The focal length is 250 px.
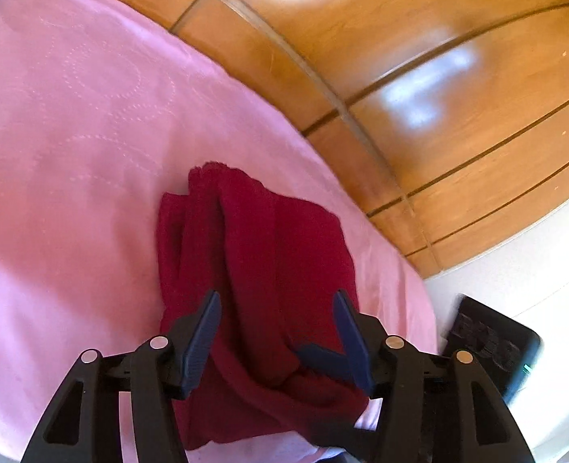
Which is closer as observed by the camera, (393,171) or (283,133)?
(283,133)

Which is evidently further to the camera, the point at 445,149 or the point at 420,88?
the point at 445,149

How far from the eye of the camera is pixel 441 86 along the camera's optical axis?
43.4 cm

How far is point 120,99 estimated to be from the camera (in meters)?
0.21

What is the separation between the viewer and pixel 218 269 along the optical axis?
172 millimetres

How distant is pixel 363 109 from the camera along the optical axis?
52.0cm

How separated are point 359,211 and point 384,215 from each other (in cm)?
17.9

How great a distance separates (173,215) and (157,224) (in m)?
0.02

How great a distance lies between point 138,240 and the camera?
18.3cm

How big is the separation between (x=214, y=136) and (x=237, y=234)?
206 mm

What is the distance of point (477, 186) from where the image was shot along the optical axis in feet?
2.22

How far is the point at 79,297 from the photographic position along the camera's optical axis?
0.12 m

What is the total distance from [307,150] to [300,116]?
0.281 feet

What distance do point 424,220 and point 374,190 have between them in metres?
0.28

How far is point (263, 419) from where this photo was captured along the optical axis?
126mm

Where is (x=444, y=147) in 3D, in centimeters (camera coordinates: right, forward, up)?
(46.2, 57.7, 24.1)

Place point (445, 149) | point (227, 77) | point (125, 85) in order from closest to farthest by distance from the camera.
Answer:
1. point (125, 85)
2. point (227, 77)
3. point (445, 149)

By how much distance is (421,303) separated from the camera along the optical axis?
35.84 inches

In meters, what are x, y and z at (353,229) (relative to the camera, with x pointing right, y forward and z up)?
(0.171, 0.595, 0.006)

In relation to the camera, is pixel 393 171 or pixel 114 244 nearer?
pixel 114 244

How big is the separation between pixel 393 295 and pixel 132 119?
2.372 ft

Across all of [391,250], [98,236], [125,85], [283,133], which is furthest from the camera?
[391,250]

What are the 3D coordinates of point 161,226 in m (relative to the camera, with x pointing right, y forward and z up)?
(-0.109, 0.200, 0.005)
